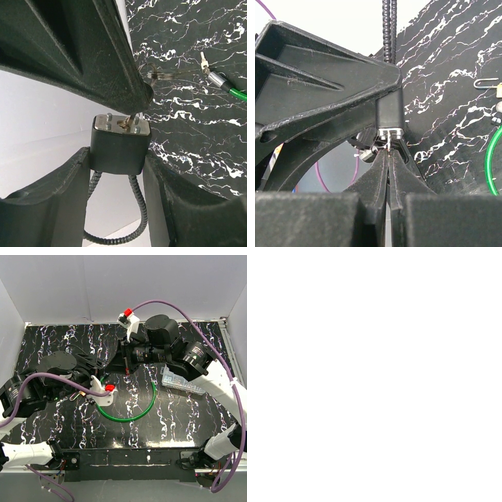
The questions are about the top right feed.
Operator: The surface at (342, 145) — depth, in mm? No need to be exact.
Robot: 726 millimeters
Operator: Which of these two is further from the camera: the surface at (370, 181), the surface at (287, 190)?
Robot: the surface at (287, 190)
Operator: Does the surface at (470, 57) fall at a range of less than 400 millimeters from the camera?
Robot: no
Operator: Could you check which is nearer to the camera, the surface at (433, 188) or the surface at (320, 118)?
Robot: the surface at (320, 118)
